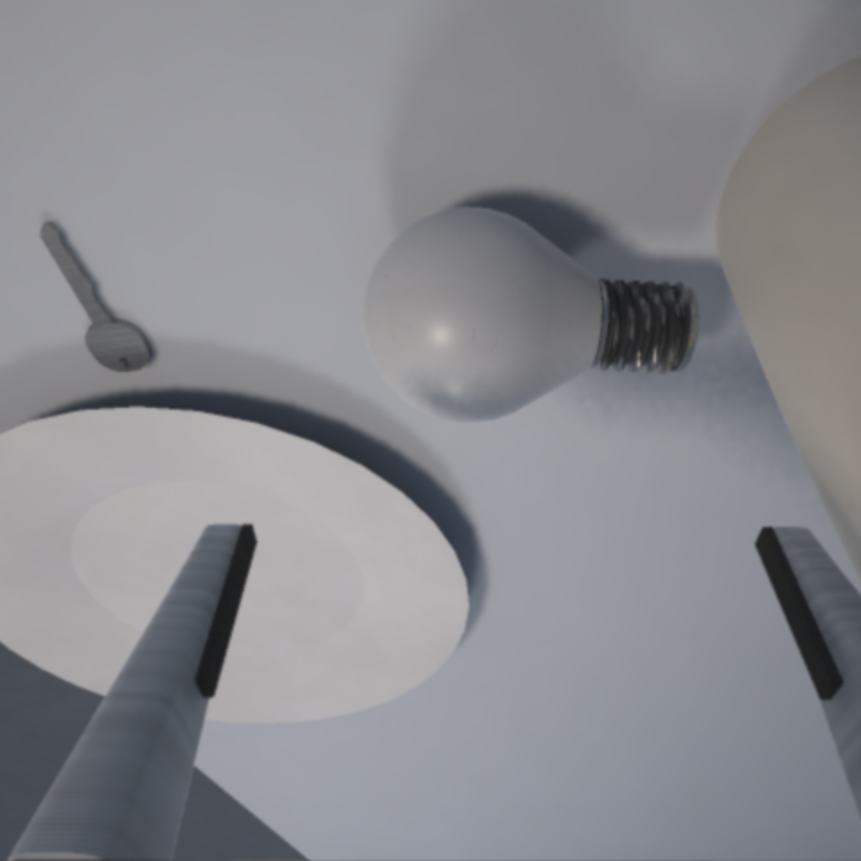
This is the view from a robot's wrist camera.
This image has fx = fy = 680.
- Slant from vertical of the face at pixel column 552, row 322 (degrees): 46
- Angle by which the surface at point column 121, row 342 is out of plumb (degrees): 90
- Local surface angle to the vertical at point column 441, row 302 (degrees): 49
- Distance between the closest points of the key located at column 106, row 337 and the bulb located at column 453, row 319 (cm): 8.4
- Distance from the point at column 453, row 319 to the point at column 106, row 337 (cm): 13.0
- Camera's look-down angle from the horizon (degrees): 49
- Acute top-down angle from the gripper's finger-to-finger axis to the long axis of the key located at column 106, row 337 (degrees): 80
